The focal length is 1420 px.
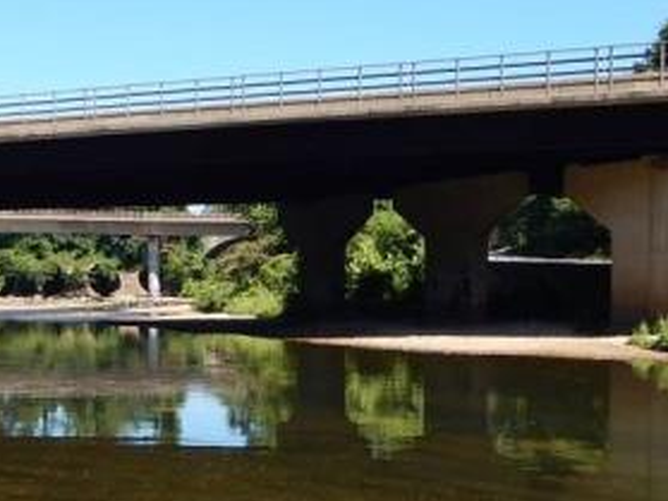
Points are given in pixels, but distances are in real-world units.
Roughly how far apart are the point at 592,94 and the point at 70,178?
23922mm

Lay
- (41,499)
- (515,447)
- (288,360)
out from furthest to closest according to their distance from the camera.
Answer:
(288,360), (515,447), (41,499)

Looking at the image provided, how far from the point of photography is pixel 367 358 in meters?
44.4

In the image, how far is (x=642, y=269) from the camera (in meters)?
49.1

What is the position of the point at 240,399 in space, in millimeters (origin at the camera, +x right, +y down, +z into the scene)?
(-1998, 3176, 30248)

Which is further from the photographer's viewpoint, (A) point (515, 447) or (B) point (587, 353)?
(B) point (587, 353)

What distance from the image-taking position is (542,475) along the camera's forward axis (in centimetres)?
1855

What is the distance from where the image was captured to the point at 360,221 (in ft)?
232

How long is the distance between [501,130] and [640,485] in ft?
99.0

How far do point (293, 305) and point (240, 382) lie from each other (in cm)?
3899

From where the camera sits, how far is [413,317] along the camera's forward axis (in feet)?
217

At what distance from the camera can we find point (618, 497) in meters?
16.8

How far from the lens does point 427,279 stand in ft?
213

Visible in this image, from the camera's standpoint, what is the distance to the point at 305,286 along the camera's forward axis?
235 feet

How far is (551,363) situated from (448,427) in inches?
680

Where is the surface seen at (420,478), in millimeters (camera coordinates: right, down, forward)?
(1118, 2953, 18322)

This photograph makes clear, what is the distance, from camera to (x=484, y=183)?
200 feet

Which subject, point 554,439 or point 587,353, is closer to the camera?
point 554,439

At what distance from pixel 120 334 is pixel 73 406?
36.6 meters

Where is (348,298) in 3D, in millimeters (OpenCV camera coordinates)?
(729, 2467, 72733)

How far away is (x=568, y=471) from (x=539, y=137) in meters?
28.5

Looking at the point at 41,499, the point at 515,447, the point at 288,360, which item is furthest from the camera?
the point at 288,360
